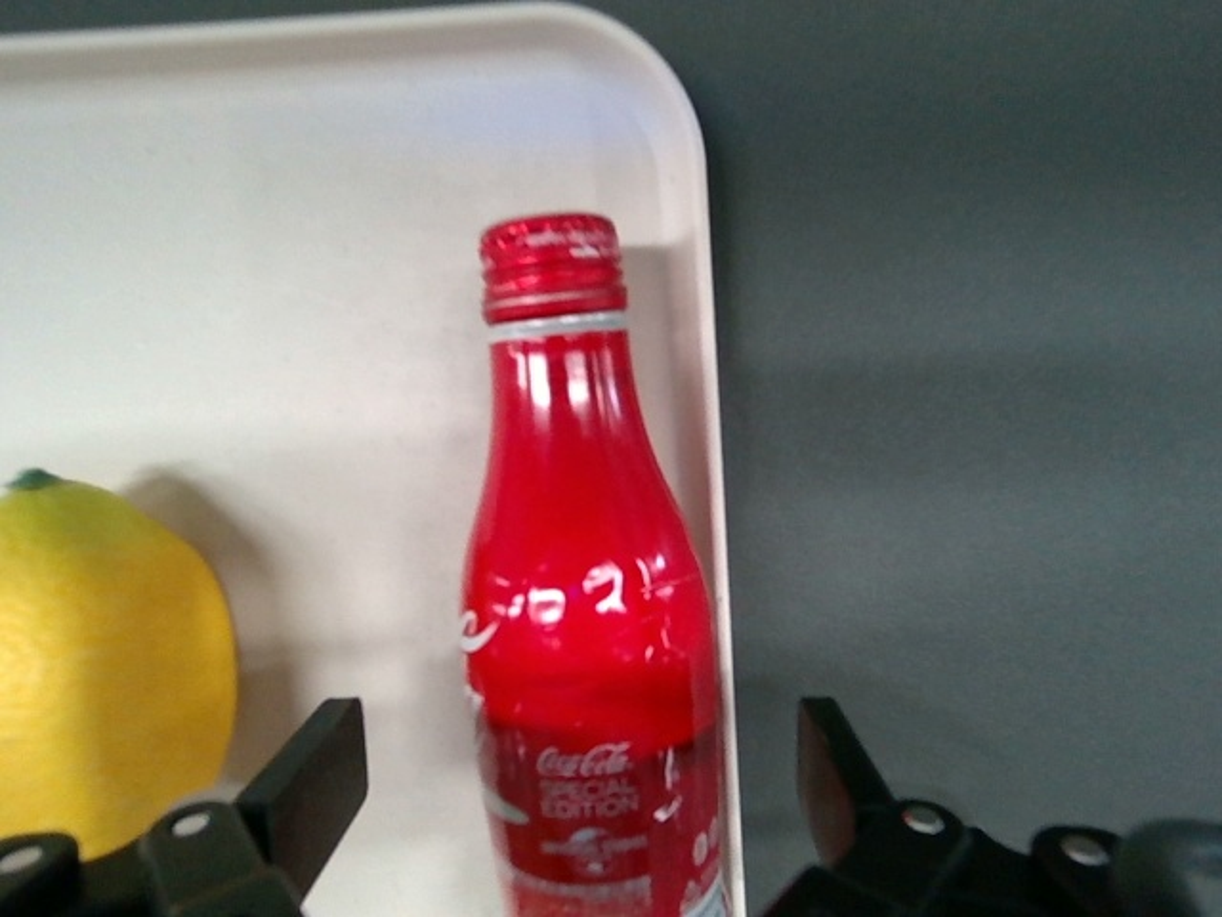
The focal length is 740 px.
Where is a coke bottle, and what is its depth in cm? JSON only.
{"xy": [583, 631], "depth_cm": 13.3}
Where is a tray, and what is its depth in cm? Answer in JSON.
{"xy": [287, 230], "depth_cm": 16.8}
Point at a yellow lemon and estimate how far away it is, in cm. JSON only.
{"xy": [105, 648], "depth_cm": 13.9}
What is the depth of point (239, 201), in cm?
16.7
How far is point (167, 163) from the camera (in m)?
0.165
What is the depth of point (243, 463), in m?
0.176
